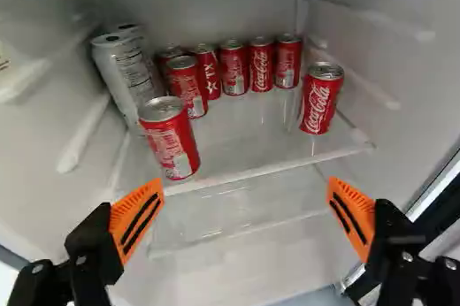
**Question:** 7 centimeters of clearance, enough for the red soda can at (185, 77)?
**Answer:** Yes

**Question:** How long is the red soda can at (185, 77) please?
**Answer:** Approximately 11.1 centimeters

**Question:** At what distance from the camera does the red soda can at (185, 77) appear?
**Answer:** Approximately 35.0 centimeters

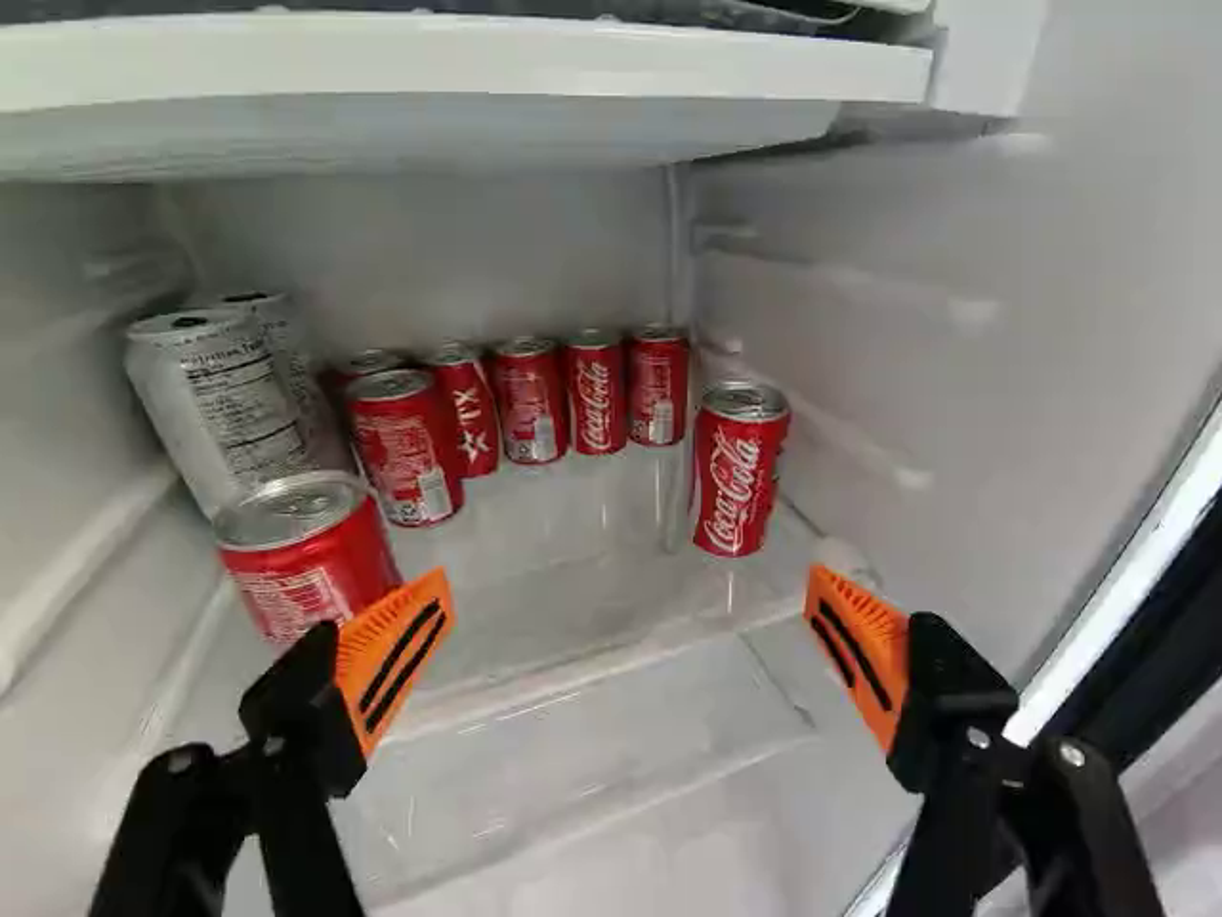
**Question:** At what distance from the camera does the red soda can at (401, 411) appear?
**Answer:** Approximately 29.1 centimeters

